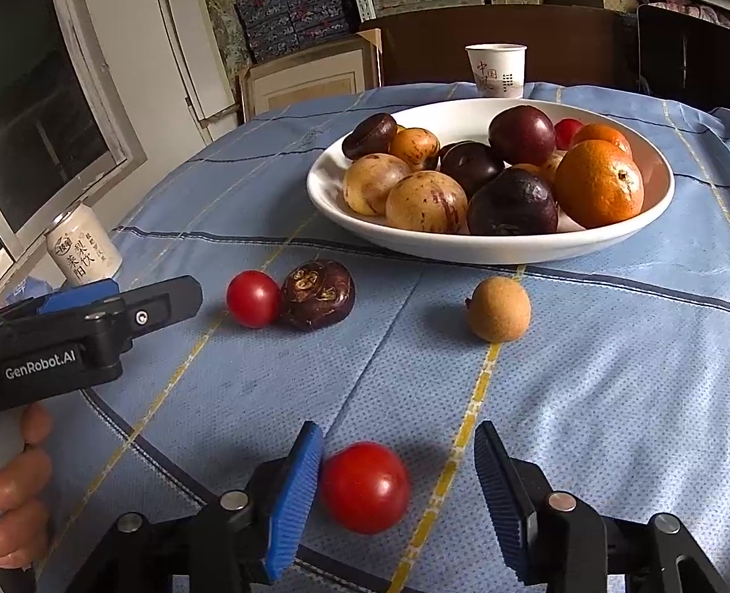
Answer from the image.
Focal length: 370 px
[request] Give me the range from the camera to pixel 163,375. In cm, please. Number only.
[reply] 19.9
[request] Work out how far pixel 348,223 is from the camera's viewpoint. In cm, please. Number only.
[reply] 18.8
[request] pixel 227,561 further from lens than pixel 374,572
True or false?
[reply] false
[request] Quick one: depth of pixel 439,68? In cm, please. Number only.
[reply] 108.7
[request] Which of these is closer to the viewer: pixel 164,185 or pixel 576,359?
[reply] pixel 576,359
